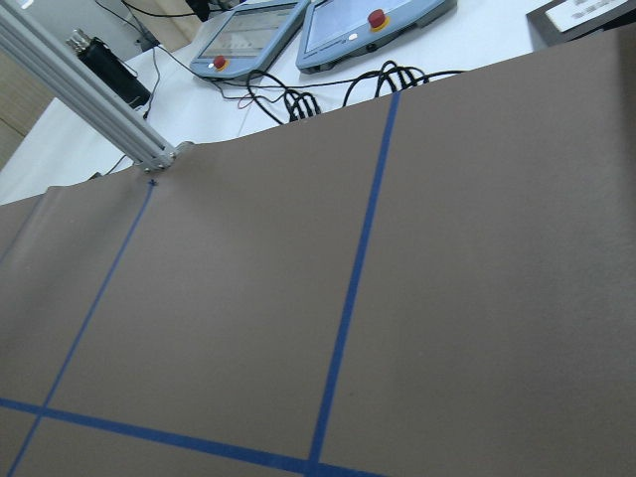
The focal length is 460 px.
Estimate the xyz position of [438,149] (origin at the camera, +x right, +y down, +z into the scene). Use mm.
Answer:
(119, -86, 454)

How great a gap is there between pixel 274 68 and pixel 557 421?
0.797 meters

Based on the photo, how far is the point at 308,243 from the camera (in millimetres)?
469

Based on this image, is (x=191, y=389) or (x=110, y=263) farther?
(x=110, y=263)

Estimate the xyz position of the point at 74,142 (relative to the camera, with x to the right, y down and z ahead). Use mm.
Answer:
(-601, -232, 1126)

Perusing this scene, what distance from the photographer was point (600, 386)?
28.5 cm

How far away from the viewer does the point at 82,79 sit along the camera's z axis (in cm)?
57.9

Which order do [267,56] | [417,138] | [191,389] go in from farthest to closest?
[267,56] → [417,138] → [191,389]

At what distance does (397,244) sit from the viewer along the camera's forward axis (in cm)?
41.6

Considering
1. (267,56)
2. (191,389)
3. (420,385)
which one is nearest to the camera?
(420,385)

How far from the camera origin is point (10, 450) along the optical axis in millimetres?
513

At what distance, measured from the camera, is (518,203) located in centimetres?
38.1

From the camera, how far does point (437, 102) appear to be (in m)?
0.490

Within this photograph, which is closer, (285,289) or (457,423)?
(457,423)

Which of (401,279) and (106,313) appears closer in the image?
(401,279)

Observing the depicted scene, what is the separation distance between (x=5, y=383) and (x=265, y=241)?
401 millimetres

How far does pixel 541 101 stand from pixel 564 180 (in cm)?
9.6

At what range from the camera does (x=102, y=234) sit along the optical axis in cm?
67.6

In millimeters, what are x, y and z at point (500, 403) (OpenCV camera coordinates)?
(122, 112, 307)

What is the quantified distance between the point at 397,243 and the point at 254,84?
0.603m

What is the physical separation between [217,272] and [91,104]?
290 mm

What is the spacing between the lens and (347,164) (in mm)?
505

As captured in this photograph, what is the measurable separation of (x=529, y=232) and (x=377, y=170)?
0.557ft
